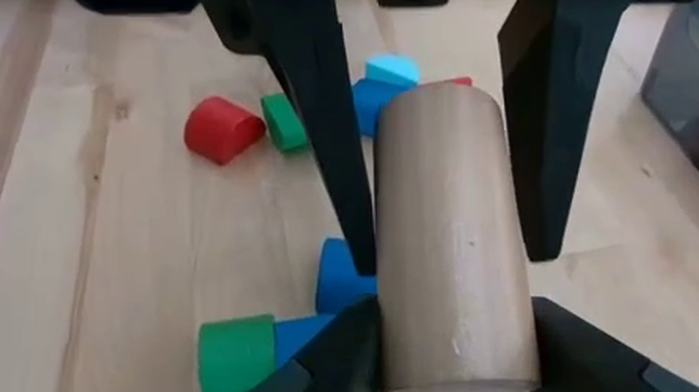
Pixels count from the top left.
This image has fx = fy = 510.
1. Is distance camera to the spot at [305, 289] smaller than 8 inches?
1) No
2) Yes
1
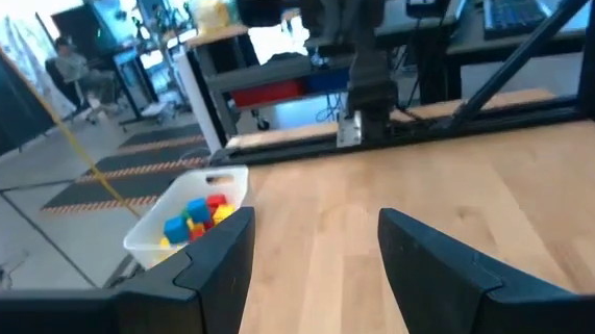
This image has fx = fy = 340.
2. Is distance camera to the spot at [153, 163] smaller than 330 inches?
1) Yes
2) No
1
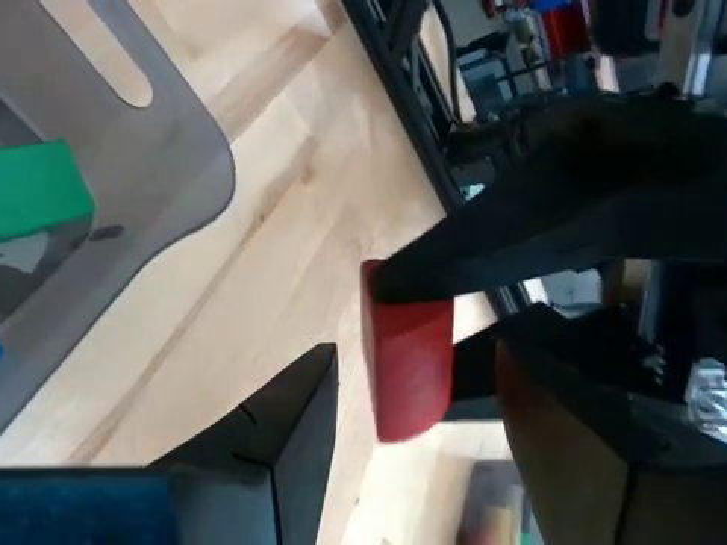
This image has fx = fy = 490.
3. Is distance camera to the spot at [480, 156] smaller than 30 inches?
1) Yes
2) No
1
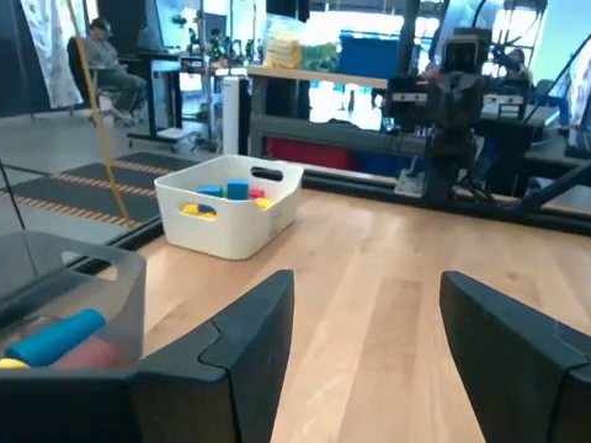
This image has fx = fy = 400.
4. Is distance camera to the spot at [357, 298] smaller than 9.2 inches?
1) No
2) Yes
1
